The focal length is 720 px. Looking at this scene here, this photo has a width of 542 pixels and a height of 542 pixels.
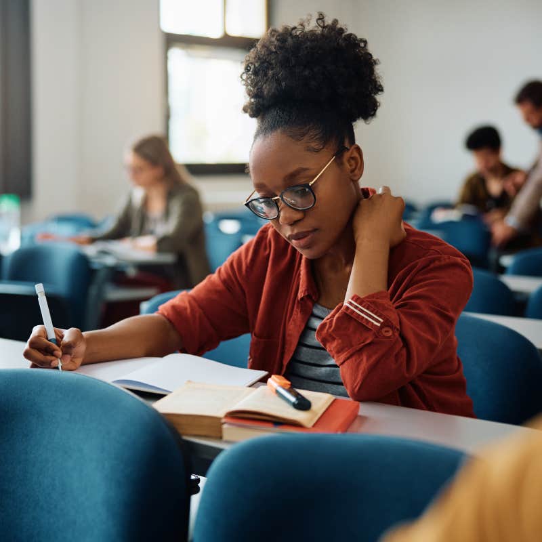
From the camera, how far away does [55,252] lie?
10.8ft

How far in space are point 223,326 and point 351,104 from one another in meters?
0.59

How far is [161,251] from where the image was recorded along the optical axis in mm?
3953

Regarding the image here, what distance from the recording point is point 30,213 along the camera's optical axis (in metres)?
6.16

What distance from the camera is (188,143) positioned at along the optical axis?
296 inches

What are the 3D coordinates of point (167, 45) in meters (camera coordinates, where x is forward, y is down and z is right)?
(7.24, -2.26, -1.04)

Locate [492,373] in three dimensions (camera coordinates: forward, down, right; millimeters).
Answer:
(1668, 237, 512)

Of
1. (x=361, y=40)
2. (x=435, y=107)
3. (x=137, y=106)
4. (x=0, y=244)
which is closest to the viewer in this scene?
(x=361, y=40)

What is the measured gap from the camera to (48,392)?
107 centimetres

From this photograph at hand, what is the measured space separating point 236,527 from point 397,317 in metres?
0.57

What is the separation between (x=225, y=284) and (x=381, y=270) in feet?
1.44

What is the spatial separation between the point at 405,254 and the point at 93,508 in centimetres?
76

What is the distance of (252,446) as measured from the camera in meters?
0.85

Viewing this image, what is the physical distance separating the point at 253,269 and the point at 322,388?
1.06 ft

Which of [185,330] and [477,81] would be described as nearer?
[185,330]

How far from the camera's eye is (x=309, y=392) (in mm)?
1245

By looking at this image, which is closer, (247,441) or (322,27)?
(247,441)

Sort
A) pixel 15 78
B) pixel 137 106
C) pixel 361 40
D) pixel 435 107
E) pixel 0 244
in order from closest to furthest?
pixel 361 40 → pixel 0 244 → pixel 15 78 → pixel 137 106 → pixel 435 107

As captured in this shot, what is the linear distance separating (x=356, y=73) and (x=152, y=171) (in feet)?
9.56

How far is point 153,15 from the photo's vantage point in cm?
707

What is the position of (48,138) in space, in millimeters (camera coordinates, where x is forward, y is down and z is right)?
(6242, -1147, -1927)

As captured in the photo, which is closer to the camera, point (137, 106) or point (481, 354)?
point (481, 354)

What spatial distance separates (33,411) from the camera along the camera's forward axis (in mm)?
1072
